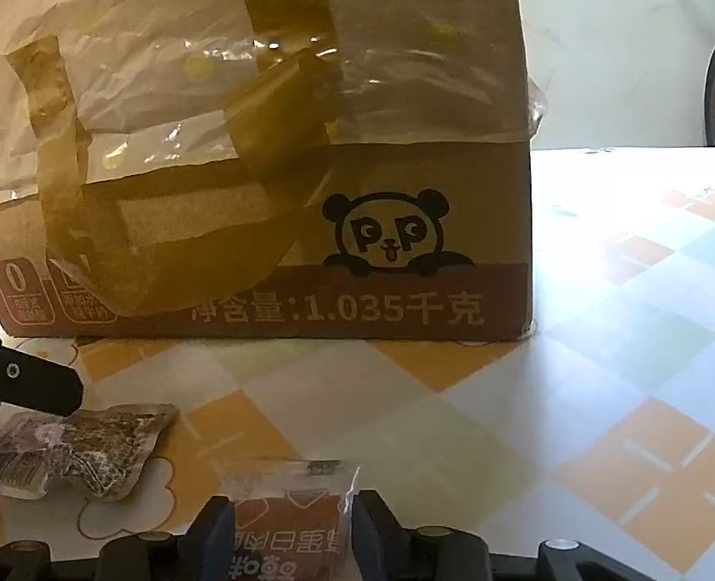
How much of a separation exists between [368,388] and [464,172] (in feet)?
0.286

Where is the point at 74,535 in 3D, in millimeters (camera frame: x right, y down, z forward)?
(-96, 82, 170)

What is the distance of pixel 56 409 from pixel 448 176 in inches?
6.27

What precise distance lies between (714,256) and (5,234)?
366 mm

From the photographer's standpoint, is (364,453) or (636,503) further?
(364,453)

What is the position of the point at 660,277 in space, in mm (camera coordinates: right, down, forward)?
(147, -10, 257)

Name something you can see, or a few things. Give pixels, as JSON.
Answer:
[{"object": "small clear-wrapped brown snack", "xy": [287, 548]}]

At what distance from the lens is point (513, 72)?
17.8 cm

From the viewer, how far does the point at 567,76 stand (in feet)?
4.817

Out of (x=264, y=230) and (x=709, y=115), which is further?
(x=709, y=115)

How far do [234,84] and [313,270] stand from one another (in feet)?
0.259

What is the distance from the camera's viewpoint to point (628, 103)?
1461mm

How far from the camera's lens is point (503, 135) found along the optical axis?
18.9 centimetres

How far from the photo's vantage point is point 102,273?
235mm

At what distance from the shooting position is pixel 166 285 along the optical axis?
0.234 m

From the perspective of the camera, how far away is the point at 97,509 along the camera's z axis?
0.594 feet

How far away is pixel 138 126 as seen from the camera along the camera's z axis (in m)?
0.211

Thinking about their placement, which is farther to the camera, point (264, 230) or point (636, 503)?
point (264, 230)
